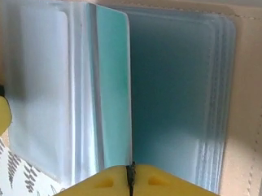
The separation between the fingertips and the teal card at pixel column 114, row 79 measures 0.05 m.
